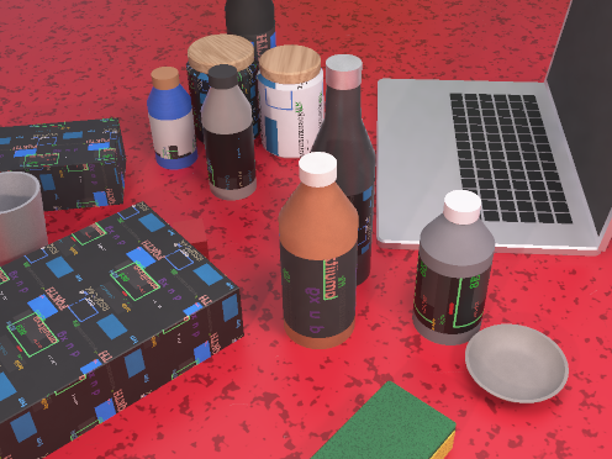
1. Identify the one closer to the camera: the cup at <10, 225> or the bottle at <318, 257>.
The bottle.
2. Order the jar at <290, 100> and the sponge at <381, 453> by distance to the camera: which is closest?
The sponge.
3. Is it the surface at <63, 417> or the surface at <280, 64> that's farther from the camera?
The surface at <280, 64>.
